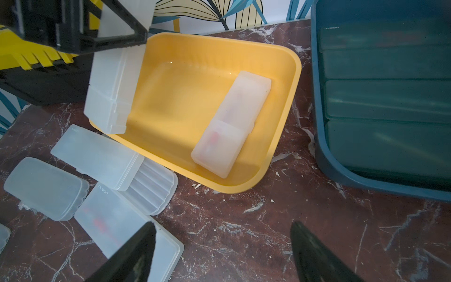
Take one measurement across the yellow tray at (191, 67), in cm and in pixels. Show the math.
Real span ≈ 24.9 cm
Edge pixels: (179, 173), (234, 39)
Span in the image = √((234 − 179)² + (173 − 39)²) = 145 px
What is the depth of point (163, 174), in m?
0.279
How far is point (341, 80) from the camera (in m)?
0.268
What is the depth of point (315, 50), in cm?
25.1
